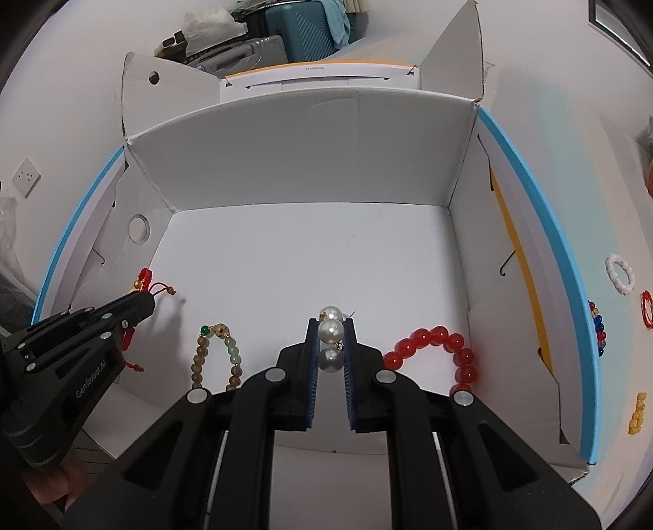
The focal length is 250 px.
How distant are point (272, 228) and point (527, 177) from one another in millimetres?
216

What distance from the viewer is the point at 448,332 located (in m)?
0.171

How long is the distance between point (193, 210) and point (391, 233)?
232mm

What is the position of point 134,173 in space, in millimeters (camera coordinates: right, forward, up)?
(-215, 195, 101)

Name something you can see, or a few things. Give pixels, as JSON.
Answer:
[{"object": "multicolour bead bracelet", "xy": [598, 326]}, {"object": "white bead ring", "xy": [620, 273]}, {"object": "red ring", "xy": [647, 309]}, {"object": "red bead bracelet", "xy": [449, 347]}]

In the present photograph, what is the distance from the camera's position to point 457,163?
0.621ft

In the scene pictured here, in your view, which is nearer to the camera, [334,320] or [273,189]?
[334,320]

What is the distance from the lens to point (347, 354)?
0.312 ft

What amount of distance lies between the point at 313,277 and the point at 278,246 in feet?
0.155

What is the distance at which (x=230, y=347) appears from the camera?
0.588ft

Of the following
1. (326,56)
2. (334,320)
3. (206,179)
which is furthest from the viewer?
(326,56)

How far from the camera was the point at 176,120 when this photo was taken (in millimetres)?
166

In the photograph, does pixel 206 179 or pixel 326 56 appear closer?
pixel 206 179

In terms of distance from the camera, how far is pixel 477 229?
169mm

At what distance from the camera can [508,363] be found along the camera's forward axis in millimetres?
112

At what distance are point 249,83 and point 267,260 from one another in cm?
34.0

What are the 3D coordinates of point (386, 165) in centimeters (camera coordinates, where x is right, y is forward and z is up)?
(4.7, 20.5, 8.9)

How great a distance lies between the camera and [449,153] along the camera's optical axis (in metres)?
0.183
